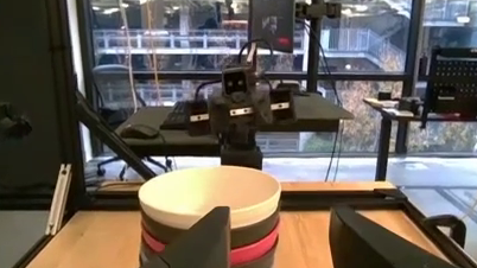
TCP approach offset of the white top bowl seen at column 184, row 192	31.6 centimetres.
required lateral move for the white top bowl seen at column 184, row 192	Left.
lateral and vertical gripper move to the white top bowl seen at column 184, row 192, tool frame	8.7 centimetres left and 14.5 centimetres down.
